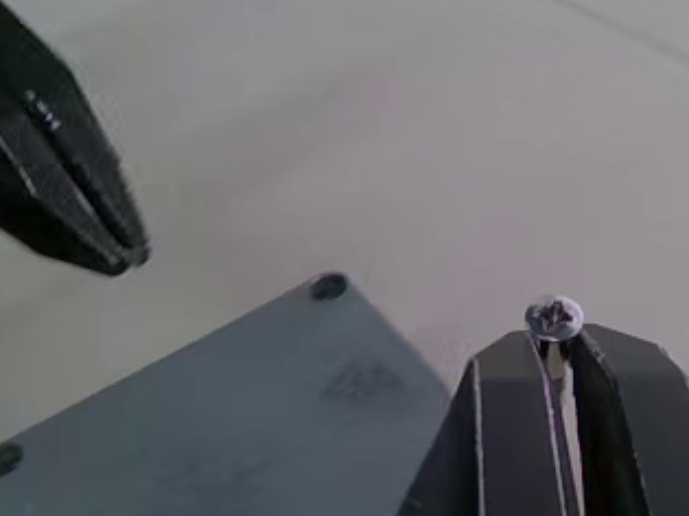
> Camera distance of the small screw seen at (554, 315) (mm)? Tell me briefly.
Close to 97 millimetres.
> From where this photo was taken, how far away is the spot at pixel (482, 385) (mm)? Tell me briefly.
Around 78 millimetres.
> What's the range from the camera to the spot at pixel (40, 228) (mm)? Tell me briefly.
Looks like 160 millimetres.
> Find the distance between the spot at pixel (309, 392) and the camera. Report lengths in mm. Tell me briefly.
146 millimetres or so.
